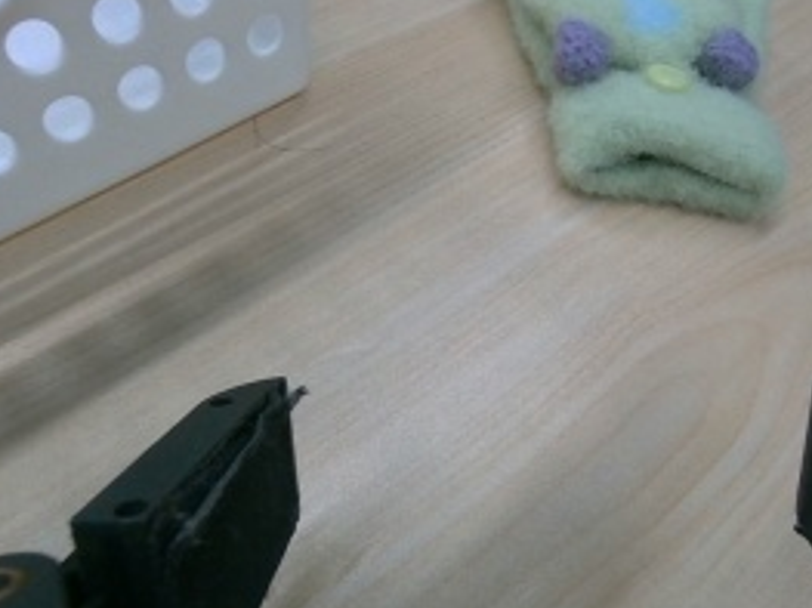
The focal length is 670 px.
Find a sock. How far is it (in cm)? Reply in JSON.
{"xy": [649, 60], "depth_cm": 17.3}
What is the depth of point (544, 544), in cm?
12.2
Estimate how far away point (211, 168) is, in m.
0.15
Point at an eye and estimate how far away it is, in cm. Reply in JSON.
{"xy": [727, 63], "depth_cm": 17.5}
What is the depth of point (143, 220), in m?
0.14
